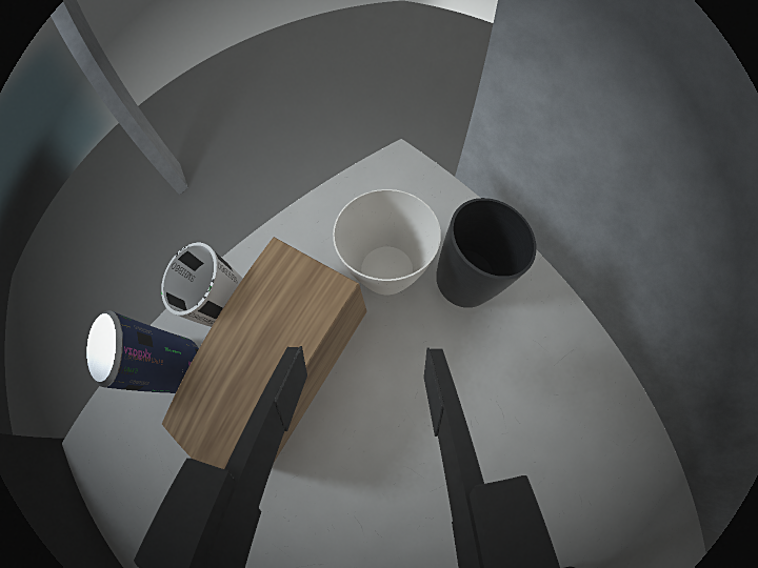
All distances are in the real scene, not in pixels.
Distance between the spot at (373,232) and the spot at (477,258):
11.3 cm
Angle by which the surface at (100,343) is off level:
0°
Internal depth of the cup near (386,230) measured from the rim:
7.5 cm
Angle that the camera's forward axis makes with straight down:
21°
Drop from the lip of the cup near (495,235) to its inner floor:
8.1 cm
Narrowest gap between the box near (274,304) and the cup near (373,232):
0.6 cm
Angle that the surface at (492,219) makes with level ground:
89°
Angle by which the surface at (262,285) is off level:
0°
